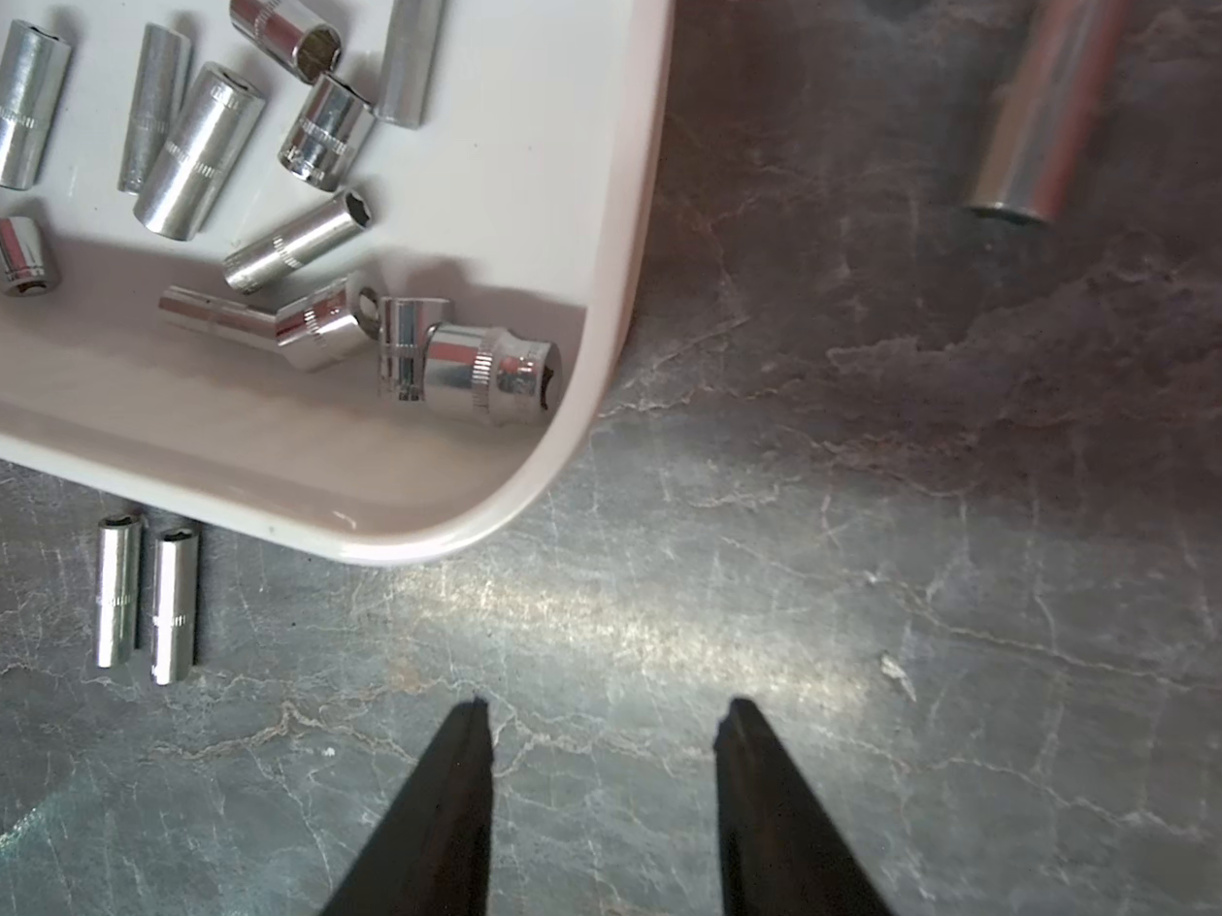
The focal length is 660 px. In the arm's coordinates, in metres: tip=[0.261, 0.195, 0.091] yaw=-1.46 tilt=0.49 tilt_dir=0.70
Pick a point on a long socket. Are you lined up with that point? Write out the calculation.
Long socket: pixel (1052, 88)
Going straight down, the gripper lands at: (687, 559)
Offset right in the image ≈ 0.075 m
Offset up in the image ≈ 0.102 m
Image right, in the arm's axes = (cos(yaw), sin(yaw)) = (cos(-1.46), sin(-1.46)) = (0.111, -0.994)
Image up, in the arm's axes = (-sin(yaw), cos(yaw)) = (0.994, 0.111)
Move = offset right · image right + offset up · image up = 0.075 · (0.111, -0.994) + 0.102 · (0.994, 0.111) = (0.110, -0.063) m
Goal = tip + move = (0.261, 0.195) + (0.110, -0.063) = (0.371, 0.132) m
Distance to move = √(0.110² + (-0.063)²) = 0.127 m
Lined up (within 0.02 m)? 0.127 ≥ 0.02, so no
